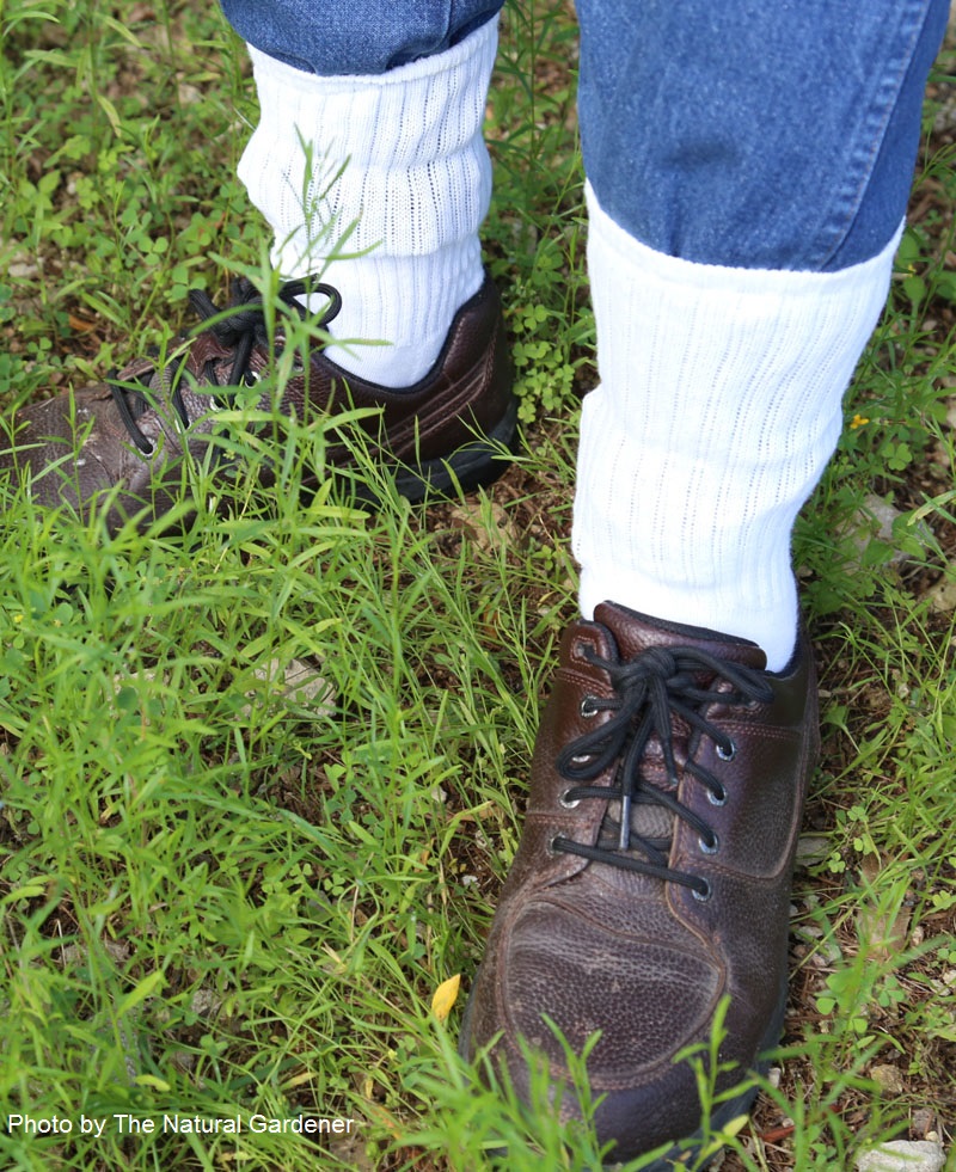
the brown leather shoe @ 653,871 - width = 10.6 cm
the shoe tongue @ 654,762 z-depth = 70.8 cm
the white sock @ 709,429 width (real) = 9.2 cm
